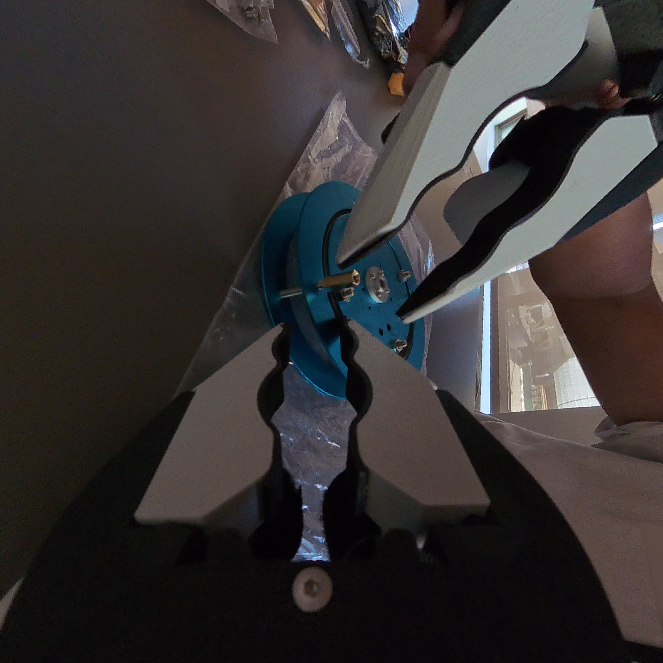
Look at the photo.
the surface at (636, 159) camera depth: 4.9 inches
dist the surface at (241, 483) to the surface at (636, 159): 6.5 inches
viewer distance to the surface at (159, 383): 4.3 inches
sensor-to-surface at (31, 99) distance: 4.0 inches
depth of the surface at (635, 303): 13.7 inches
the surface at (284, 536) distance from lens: 5.1 inches
